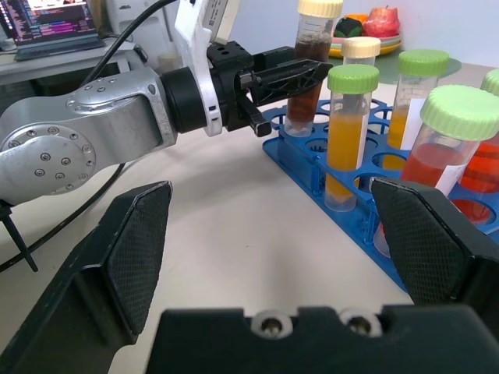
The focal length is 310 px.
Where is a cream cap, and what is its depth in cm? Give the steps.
Position in the image: (361, 47)
Edge pixels: (341, 47), (380, 47)
Apparent size = 380 − 341 = 39 px
True size ≈ 3.5 cm
Depth = focal length × true size / apparent size = 310 × 3.5 / 39 = 27.8 cm
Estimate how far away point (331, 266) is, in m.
0.217
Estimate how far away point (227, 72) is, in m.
0.224
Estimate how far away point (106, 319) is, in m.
0.064
